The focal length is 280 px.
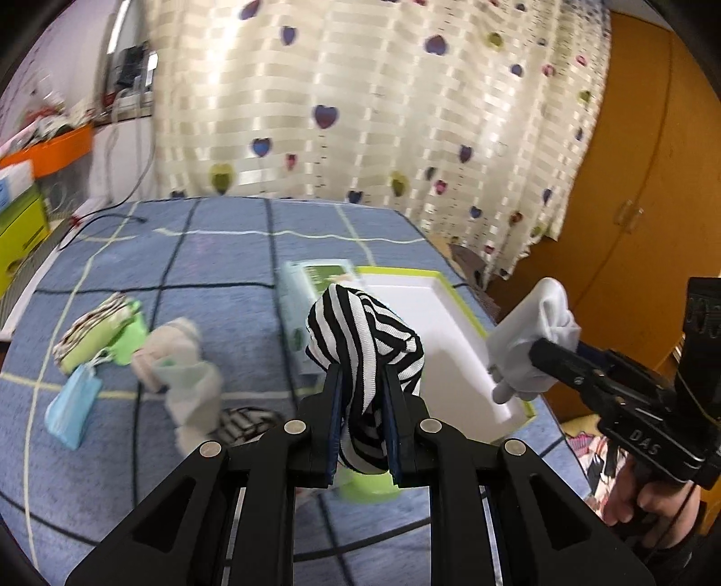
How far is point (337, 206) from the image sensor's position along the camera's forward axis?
0.627m

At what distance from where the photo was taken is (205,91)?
0.388 m

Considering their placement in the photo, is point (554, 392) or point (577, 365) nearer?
point (577, 365)

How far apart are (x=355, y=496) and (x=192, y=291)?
303 millimetres

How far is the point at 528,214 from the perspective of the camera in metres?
0.828

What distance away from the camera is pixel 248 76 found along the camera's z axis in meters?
0.395

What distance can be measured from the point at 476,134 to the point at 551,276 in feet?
1.970

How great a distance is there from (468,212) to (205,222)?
0.853 metres

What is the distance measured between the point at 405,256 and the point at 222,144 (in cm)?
46.4

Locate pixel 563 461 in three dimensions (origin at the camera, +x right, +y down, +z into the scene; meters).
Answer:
(0.273, 0.213, 0.247)

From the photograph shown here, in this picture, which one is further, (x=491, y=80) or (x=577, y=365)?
(x=491, y=80)

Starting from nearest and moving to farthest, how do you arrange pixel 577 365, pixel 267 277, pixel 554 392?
pixel 577 365, pixel 267 277, pixel 554 392

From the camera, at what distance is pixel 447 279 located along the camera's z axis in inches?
19.12

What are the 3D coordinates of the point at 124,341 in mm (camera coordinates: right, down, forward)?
(-261, 44, 225)

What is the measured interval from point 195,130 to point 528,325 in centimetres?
66.7

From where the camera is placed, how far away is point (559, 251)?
2.760 feet

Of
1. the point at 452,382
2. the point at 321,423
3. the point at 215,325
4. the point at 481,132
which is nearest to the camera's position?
the point at 321,423

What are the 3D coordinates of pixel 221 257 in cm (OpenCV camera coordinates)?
(-20.8, -6.8, 38.2)

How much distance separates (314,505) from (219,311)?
0.239 metres

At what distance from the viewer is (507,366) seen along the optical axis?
16.5 cm

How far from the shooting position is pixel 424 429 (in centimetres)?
7.5

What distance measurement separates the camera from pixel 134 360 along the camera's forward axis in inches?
7.33

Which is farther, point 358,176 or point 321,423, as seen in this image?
point 358,176
